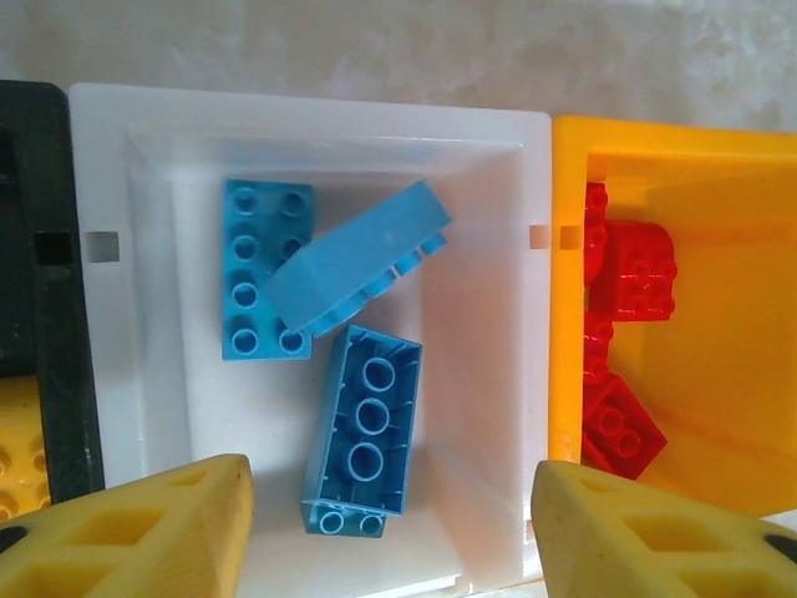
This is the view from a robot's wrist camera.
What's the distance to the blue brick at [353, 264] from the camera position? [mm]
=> about 153 mm
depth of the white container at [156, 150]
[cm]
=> about 12.8 cm
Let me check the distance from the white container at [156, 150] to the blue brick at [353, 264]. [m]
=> about 0.063 m
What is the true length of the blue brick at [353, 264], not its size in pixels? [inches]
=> about 2.5 in
